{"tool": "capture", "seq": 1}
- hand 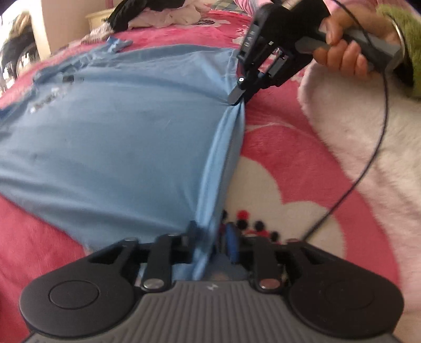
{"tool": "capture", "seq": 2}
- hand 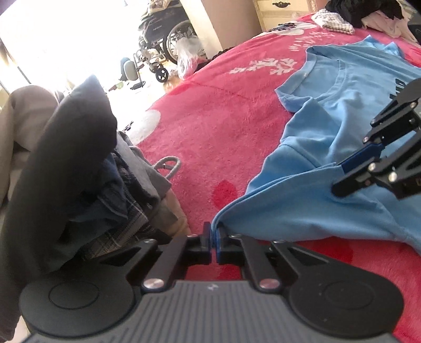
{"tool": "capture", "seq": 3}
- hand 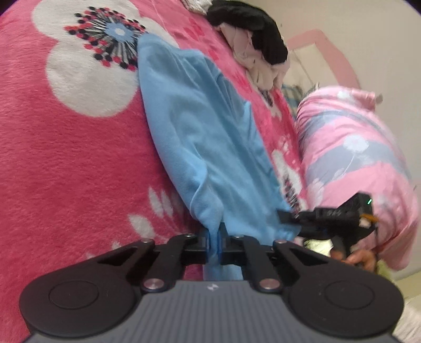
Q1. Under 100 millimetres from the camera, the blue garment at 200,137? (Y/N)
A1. N

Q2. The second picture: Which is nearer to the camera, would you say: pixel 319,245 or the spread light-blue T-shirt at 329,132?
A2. Pixel 319,245

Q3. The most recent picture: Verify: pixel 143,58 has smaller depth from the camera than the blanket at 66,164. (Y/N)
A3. N

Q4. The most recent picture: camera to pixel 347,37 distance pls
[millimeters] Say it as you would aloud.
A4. Eight hundred seventy-three millimetres

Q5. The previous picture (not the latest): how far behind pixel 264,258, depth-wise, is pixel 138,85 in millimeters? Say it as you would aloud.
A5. One thousand seven hundred thirty-four millimetres

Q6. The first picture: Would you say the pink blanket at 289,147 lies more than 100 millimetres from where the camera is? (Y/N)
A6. Y

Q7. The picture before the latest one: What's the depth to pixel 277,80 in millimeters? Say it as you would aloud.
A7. Three hundred five millimetres

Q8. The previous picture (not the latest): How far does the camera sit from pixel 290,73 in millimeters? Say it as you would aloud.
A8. Three hundred eight millimetres

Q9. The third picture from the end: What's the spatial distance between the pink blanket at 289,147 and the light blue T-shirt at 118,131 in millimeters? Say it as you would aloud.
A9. Two hundred six millimetres

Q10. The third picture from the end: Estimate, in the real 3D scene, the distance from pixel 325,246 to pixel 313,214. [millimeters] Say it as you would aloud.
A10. Thirty-four millimetres

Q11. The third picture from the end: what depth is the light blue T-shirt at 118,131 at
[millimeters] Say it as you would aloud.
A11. Two hundred fourteen millimetres

